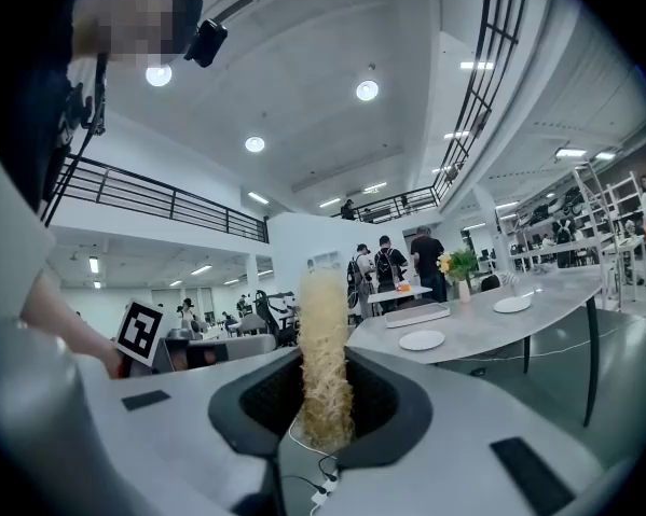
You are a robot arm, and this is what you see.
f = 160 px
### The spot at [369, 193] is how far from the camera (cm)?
626.5 cm or so.

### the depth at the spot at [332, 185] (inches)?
Maybe 253.6 in.

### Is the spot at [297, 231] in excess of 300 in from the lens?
no

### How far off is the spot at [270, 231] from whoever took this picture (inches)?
Around 195.8 in.

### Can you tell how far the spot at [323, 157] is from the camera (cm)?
Depth: 510.7 cm.

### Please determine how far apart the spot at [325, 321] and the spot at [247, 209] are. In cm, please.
About 550.9 cm, straight-line.

